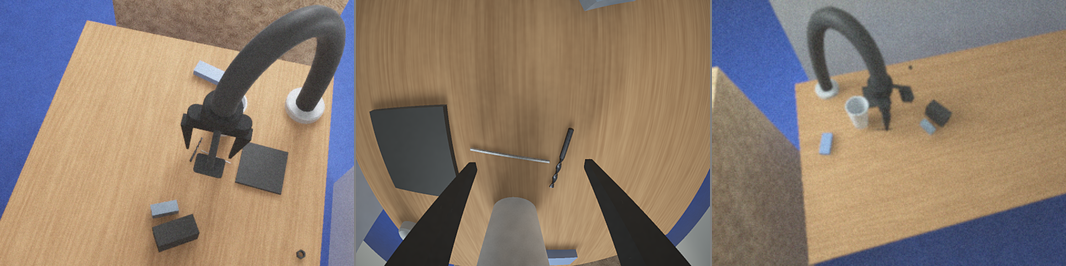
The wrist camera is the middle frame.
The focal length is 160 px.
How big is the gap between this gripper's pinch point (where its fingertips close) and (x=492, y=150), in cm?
3.9

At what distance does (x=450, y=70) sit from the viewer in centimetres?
11.1

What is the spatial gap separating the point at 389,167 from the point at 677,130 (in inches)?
13.80

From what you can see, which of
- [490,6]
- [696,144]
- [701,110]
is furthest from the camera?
[696,144]

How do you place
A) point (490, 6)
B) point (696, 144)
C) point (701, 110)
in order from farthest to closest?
point (696, 144), point (701, 110), point (490, 6)

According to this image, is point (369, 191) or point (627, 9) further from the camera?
point (369, 191)

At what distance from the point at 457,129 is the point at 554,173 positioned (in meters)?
0.100

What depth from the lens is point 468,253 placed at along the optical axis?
0.741 feet

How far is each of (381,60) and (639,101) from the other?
255 millimetres

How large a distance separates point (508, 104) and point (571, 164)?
0.271 ft

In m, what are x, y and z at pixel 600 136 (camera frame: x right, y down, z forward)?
(0.063, 0.003, 0.142)

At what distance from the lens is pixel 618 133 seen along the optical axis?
0.467ft

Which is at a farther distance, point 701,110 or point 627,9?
point 701,110

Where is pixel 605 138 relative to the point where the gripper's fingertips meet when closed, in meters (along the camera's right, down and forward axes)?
(0.071, -0.020, 0.016)

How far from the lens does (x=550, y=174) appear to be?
0.156m

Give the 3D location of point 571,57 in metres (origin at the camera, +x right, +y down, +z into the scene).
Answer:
(0.030, -0.058, 0.114)

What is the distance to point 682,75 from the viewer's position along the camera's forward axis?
12.0 cm

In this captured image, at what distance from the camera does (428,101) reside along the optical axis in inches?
4.70

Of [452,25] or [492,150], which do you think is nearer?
[452,25]

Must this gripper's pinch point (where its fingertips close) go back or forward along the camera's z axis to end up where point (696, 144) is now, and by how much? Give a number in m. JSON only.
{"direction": "forward", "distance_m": 0.033}

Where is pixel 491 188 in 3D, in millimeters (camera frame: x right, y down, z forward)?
(-44, 58, 159)

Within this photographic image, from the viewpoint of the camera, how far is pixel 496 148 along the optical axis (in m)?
0.141

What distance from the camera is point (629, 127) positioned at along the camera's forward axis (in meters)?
0.140

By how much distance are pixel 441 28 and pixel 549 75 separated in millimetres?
97

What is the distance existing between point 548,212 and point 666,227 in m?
0.358

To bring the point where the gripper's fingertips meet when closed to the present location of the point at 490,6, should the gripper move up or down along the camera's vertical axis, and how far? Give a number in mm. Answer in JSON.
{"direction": "up", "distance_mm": 121}

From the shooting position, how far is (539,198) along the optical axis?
0.168 m
